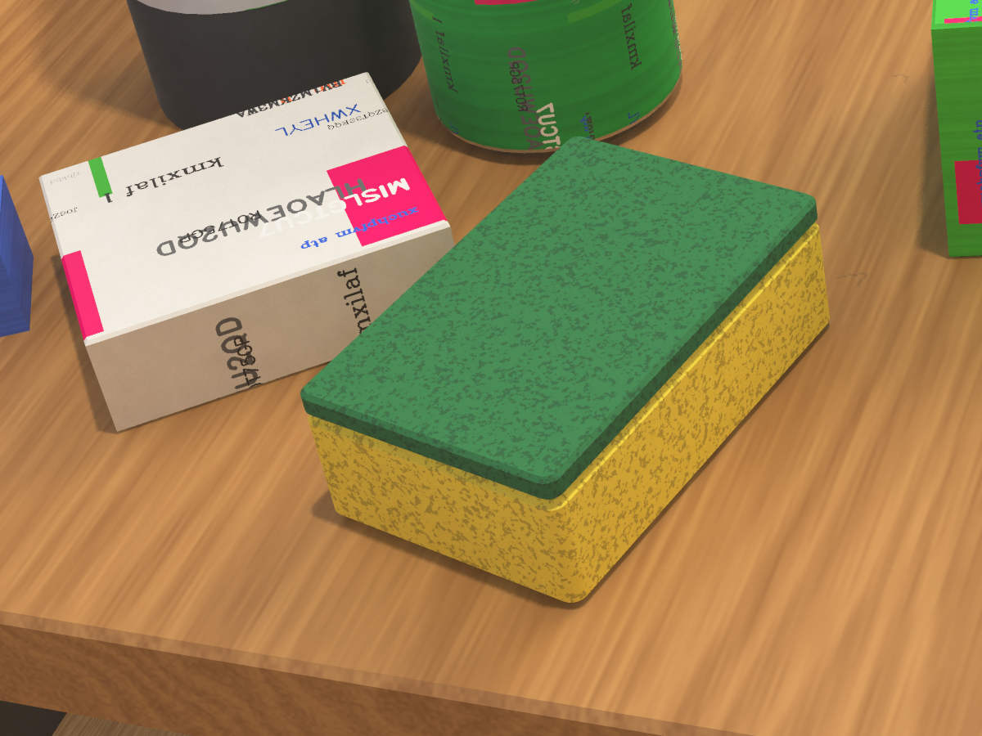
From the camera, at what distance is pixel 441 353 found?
1.609 feet

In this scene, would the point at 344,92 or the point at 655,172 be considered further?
the point at 344,92

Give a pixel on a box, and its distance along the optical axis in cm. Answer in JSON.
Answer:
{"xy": [241, 246], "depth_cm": 54.9}

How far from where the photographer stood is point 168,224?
562 millimetres

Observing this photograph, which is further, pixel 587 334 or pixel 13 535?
pixel 13 535

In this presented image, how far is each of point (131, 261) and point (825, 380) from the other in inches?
6.40

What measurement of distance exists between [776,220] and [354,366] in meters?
0.095

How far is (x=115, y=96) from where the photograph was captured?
0.667 metres

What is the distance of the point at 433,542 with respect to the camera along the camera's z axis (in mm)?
492

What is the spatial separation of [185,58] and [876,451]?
0.749 ft

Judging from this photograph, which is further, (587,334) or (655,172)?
(655,172)

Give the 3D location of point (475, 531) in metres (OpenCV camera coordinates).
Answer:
(-0.003, 0.033, 0.479)

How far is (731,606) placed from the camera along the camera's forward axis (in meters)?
0.468

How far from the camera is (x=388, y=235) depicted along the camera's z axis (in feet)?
1.776

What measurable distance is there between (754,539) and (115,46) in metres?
0.293

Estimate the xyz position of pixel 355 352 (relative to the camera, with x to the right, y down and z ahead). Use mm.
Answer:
(-28, -3, 496)

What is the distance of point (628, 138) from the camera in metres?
0.603

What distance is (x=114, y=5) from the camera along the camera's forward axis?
27.93 inches
